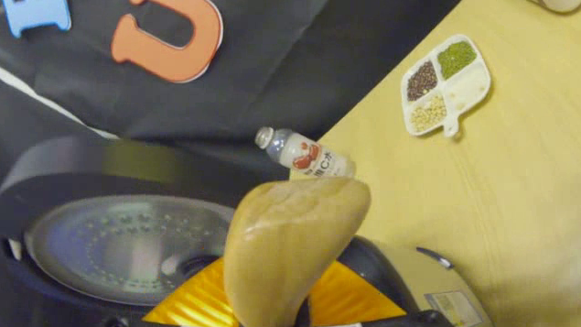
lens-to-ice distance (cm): no ice in view
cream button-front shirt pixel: not in view
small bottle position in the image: <308, 154>
